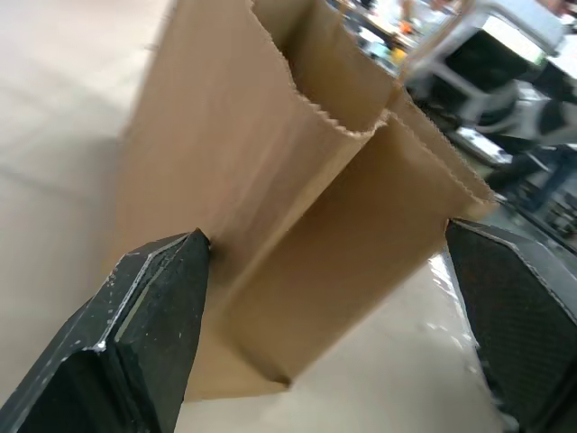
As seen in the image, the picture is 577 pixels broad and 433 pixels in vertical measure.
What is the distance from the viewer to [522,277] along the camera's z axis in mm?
66

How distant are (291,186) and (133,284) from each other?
36 millimetres

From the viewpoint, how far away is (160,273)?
69 mm

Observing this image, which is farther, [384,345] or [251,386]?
[384,345]

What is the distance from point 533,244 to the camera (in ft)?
0.236

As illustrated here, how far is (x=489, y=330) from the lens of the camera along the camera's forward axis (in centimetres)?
7.6

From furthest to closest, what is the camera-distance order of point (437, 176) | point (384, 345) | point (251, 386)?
point (384, 345) > point (251, 386) > point (437, 176)

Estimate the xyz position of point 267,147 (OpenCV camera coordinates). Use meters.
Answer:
(-0.005, -0.015, 0.079)

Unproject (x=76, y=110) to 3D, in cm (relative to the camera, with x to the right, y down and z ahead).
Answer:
(-16.6, -8.3, 27.5)

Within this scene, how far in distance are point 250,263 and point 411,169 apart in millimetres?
49

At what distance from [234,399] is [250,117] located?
13.3 cm

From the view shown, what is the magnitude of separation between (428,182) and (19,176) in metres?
0.225

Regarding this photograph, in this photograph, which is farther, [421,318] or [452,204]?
[421,318]

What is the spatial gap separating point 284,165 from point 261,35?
37 millimetres

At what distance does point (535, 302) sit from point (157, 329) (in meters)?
0.067

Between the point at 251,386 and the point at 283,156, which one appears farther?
the point at 251,386

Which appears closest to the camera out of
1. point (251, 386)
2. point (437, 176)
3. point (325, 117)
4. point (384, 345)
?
point (325, 117)

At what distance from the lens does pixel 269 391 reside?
0.174 m

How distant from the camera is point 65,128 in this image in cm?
25.5

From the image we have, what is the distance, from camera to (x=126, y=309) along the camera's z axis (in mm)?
60

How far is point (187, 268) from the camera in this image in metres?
0.078

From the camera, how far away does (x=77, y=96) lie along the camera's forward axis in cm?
28.8

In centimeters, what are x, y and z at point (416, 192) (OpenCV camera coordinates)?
(3.4, -0.7, 9.6)
